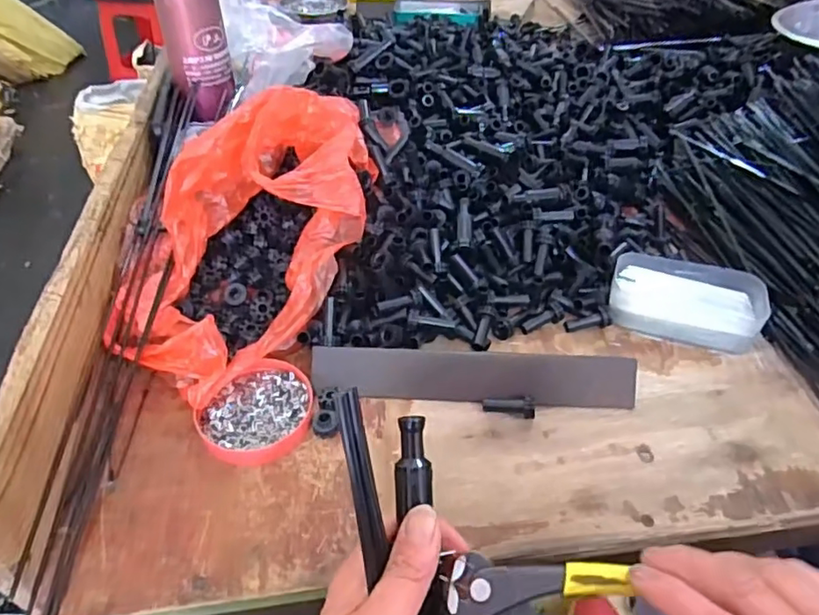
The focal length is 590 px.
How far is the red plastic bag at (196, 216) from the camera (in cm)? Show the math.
Edge pixels: (352, 102), (180, 394)
Real span ~ 27.2 cm
Span in the image = sqrt((352 - 180)**2 + (394 - 102)**2) = 339 px
Depth = focal length * real span / span in the image = 590 * 27.2 / 339 = 47.3 cm
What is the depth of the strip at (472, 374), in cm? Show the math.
Edge pixels: (310, 370), (636, 382)
Real span ~ 24.3 cm
Span in the image = sqrt((636 - 310)**2 + (382 - 370)**2) = 326 px
Depth = focal length * real span / span in the image = 590 * 24.3 / 326 = 44.0 cm
